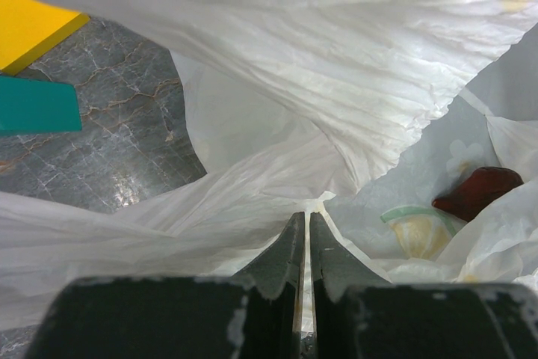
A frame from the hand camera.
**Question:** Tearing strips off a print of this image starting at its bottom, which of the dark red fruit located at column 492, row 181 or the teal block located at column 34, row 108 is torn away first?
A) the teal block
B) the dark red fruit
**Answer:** B

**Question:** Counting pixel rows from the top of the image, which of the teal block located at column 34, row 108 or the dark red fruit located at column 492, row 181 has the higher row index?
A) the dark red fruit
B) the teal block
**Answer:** A

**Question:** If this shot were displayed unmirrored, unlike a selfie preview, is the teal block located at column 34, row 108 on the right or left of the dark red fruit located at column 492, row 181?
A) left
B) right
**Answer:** A

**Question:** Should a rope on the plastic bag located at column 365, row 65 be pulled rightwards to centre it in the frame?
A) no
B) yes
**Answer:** A

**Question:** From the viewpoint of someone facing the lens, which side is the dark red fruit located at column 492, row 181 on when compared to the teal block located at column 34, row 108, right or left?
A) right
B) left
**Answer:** B

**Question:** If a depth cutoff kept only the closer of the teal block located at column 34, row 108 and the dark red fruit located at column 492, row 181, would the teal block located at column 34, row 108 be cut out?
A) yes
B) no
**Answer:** B

